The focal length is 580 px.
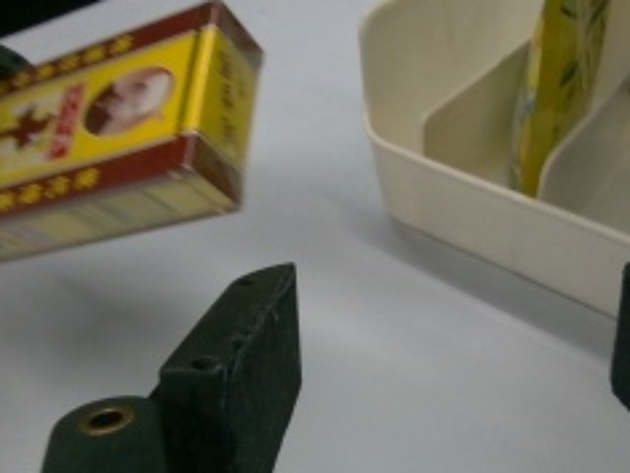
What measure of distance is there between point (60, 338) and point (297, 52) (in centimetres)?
26.4

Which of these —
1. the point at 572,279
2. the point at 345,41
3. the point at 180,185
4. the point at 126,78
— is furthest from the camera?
the point at 345,41

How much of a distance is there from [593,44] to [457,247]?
0.098m

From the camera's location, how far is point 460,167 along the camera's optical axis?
0.262 meters

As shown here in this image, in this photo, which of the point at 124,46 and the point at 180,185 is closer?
the point at 180,185

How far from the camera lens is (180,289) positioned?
265 mm

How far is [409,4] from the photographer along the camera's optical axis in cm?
25.3

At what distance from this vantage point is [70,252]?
29.3 centimetres

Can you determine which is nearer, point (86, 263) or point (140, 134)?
point (140, 134)

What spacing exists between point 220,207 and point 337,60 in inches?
10.73

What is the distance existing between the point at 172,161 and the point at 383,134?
12.9 cm

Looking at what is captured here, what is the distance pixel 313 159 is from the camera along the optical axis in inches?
12.87

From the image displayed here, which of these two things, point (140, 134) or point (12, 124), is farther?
point (12, 124)

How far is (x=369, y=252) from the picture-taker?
0.265 m

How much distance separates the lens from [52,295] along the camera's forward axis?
0.273 m

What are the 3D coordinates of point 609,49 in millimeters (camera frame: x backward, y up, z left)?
(-277, 95, -148)

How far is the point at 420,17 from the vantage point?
0.261 meters

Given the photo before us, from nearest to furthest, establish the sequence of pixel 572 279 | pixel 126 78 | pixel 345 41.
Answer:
pixel 126 78 → pixel 572 279 → pixel 345 41

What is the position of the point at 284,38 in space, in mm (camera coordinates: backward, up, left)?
(-450, 147, 20)

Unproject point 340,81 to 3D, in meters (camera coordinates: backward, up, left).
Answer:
(-0.390, 0.102, -0.018)

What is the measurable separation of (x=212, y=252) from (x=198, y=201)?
11.3cm

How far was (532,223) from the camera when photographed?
0.674 ft

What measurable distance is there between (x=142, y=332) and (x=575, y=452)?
0.570 feet
